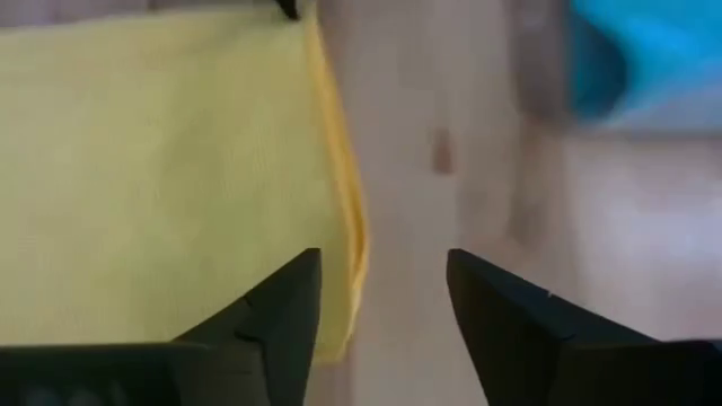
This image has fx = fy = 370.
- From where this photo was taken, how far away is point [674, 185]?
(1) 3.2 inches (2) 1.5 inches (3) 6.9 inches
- (3)
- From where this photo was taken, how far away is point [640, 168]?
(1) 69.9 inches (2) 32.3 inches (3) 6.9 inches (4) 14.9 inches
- (3)
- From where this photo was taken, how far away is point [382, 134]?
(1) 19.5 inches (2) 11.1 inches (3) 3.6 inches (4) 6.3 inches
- (4)
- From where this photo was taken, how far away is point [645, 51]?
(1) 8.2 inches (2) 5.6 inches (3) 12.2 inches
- (2)
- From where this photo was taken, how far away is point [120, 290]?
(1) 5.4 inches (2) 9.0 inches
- (1)
